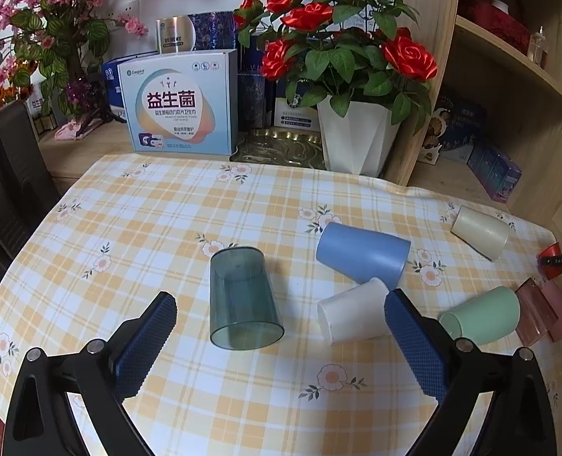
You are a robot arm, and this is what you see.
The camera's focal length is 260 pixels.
[INFO] distance camera to the point at <169, 153> (cm): 55.8
[INFO] further back: the point at <394, 374> or the point at <263, 208>: point at <263, 208>
[INFO] the point at <485, 300> camera depth (cm): 22.8
[INFO] depth at the point at <415, 262> (cm): 34.2
